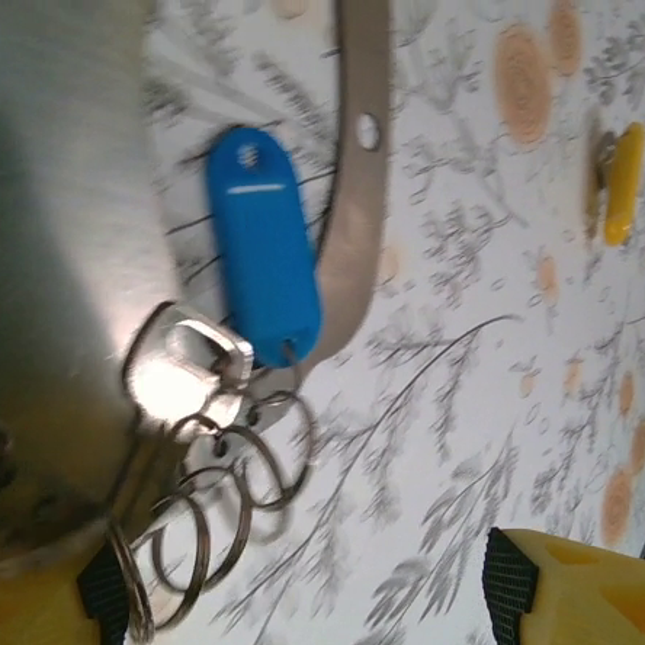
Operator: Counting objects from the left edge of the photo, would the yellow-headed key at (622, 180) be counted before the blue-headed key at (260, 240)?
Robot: no
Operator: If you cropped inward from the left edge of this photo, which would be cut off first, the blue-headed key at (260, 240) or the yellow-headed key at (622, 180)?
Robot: the blue-headed key
